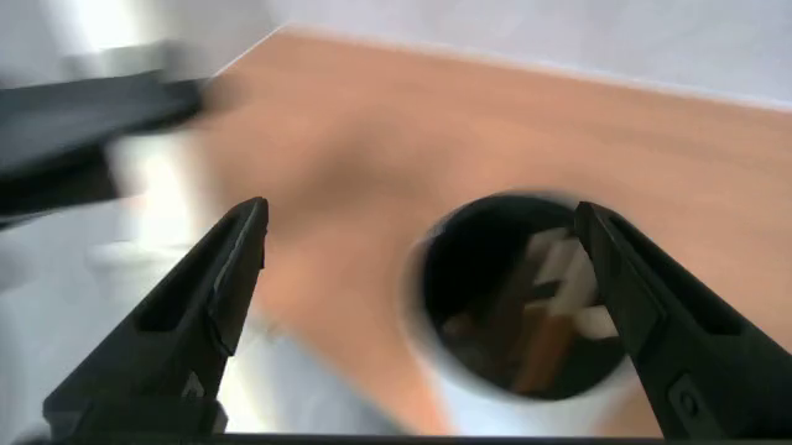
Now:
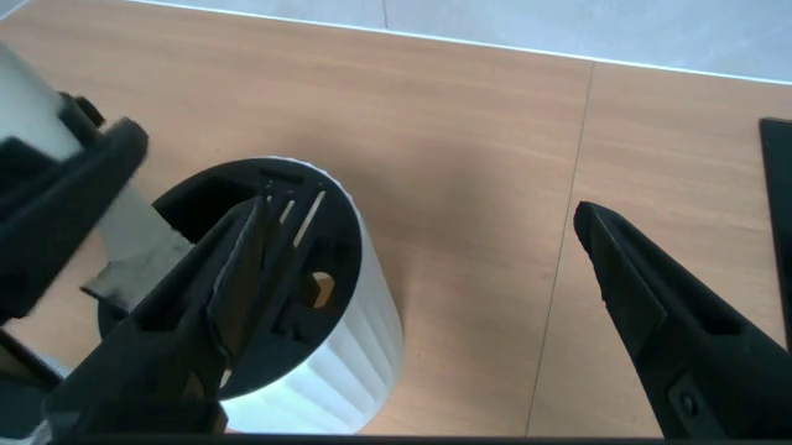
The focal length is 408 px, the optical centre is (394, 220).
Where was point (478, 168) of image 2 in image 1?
[690, 221]
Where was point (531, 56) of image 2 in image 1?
[762, 107]
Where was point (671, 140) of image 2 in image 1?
out of view
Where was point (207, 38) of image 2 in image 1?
[409, 71]
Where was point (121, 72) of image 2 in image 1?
[336, 95]
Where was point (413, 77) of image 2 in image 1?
[615, 120]
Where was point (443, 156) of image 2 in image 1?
[649, 204]
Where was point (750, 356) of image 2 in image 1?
on the gripper
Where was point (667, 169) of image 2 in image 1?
out of view
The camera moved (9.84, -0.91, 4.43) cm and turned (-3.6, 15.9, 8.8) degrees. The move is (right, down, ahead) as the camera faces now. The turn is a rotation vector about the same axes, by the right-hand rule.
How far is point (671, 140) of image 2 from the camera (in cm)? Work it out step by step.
Match in image 1: out of view, so can't triangulate
Depth ~ 51.9 cm
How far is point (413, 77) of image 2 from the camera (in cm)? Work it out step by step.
Match in image 1: (615, 120)
Lens distortion: small
Corrected for the turn = (615, 120) rotated by (3.6, -15.9, -8.8) degrees = (470, 81)
Disparity in x = 470 - 413 = 57 px
Pixels from centre = 470 - 394 = 76 px
Depth = (focal length * move right - pixels from centre * move ahead) / disparity = (408 * 9.84 - 76 * 4.43) / 57 = (4014.72 - 336.68) / 57 = 3678.04 / 57 = 64.5 cm
